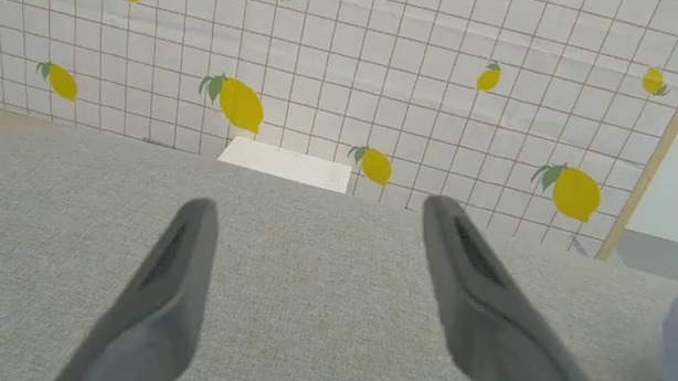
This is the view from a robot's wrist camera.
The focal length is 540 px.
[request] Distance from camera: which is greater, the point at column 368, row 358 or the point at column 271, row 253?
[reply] the point at column 271, row 253
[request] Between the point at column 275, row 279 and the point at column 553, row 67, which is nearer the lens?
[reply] the point at column 275, row 279
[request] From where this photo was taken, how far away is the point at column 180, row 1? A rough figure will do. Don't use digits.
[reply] eighty-eight centimetres
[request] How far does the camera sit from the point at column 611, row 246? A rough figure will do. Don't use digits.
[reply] ninety-nine centimetres
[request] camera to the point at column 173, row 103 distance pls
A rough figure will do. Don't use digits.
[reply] ninety-seven centimetres
